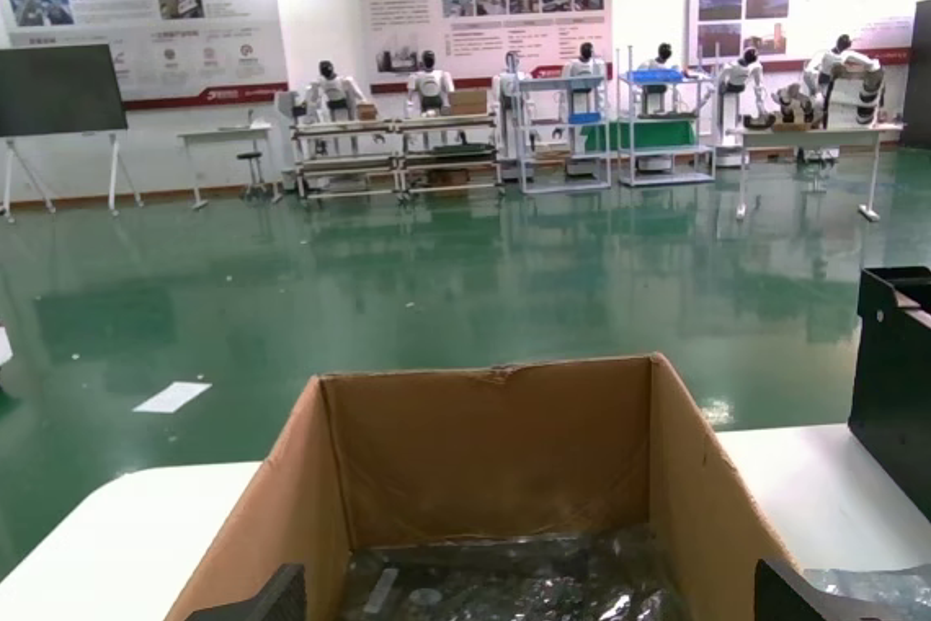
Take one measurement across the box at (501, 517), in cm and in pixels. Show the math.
Real span ≈ 24.8 cm
Opposite edges: (238, 504), (771, 532)
Span in the image = √((771 − 238)² + (532 − 504)²) = 534 px
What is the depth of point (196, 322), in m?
3.476
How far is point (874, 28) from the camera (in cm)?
638.7
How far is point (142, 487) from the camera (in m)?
0.591
